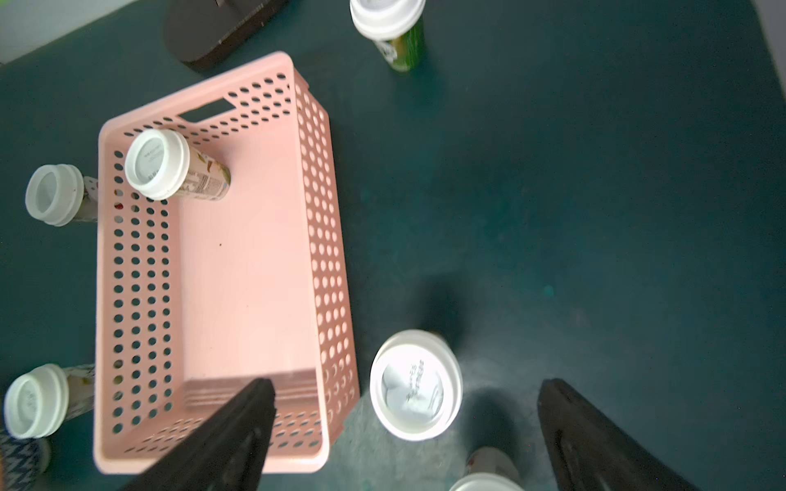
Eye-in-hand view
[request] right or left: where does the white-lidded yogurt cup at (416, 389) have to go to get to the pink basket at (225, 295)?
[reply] left
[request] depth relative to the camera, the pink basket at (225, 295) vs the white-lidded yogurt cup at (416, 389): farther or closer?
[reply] farther
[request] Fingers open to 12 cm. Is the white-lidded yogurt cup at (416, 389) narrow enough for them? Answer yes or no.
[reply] yes
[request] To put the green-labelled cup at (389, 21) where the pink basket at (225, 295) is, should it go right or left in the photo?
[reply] left
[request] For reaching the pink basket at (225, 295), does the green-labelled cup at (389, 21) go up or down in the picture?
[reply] down
